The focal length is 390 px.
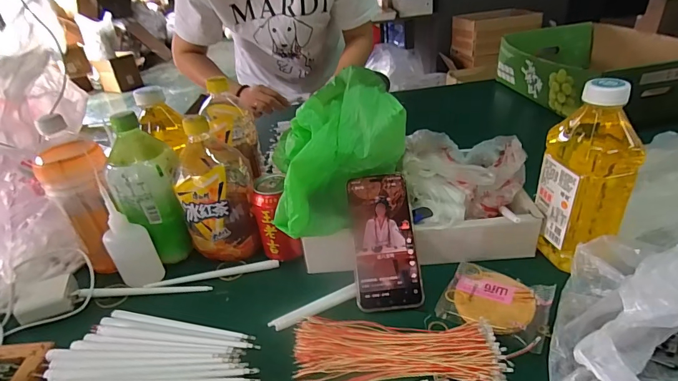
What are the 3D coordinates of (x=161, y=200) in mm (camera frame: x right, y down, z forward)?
(-236, 13, 511)

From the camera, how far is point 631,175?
415 mm

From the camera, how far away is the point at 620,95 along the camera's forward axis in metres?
0.390

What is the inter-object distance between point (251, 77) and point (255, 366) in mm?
1035

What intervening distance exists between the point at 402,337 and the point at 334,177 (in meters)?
0.203

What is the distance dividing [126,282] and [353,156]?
36.3cm

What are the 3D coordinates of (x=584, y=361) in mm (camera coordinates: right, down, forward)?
(207, 144, 324)

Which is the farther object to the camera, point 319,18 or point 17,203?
point 319,18

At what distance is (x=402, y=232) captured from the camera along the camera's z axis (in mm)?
471

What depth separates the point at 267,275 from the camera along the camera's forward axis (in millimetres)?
533

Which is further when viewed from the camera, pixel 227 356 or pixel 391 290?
pixel 391 290

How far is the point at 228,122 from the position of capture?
562mm

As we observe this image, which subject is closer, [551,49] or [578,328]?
[578,328]

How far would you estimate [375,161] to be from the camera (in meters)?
0.450

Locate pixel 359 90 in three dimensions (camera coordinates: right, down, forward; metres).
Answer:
(0.022, -0.108, 0.419)

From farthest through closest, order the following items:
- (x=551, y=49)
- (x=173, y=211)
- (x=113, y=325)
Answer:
(x=551, y=49) → (x=173, y=211) → (x=113, y=325)

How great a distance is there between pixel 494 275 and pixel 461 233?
6.2cm

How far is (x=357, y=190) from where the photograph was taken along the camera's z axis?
0.486m

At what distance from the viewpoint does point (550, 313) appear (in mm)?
414

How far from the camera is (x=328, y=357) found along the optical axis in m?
0.399

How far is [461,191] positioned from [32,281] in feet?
1.960

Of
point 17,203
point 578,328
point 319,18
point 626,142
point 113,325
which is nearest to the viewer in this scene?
point 578,328

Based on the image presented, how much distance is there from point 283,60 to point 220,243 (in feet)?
2.481
